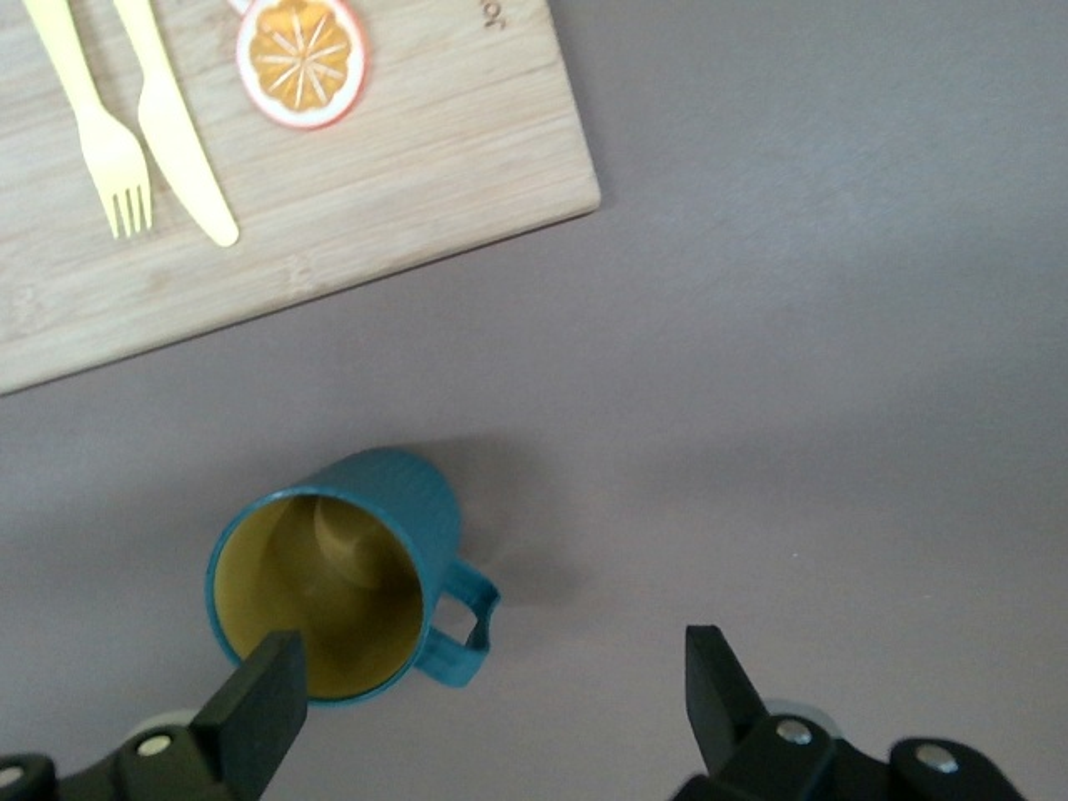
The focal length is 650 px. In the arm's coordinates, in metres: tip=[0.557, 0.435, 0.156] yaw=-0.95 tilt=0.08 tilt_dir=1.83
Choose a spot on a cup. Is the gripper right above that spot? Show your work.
Cup: pixel (336, 588)
Going straight down, the gripper lands at: (537, 496)
Offset right in the image ≈ -0.096 m
Offset up in the image ≈ -0.042 m
Image right, in the arm's axes = (cos(yaw), sin(yaw)) = (cos(-0.95), sin(-0.95)) = (0.582, -0.813)
Image up, in the arm's axes = (-sin(yaw), cos(yaw)) = (0.813, 0.582)
Move = offset right · image right + offset up · image up = -0.096 · (0.582, -0.813) + (-0.042) · (0.813, 0.582) = (-0.090, 0.054) m
Goal = tip + move = (0.557, 0.435) + (-0.090, 0.054) = (0.467, 0.489) m
Length of the move = √((-0.090)² + 0.054²) = 0.105 m
Lined up (within 0.02 m)? 0.105 ≥ 0.02, so no
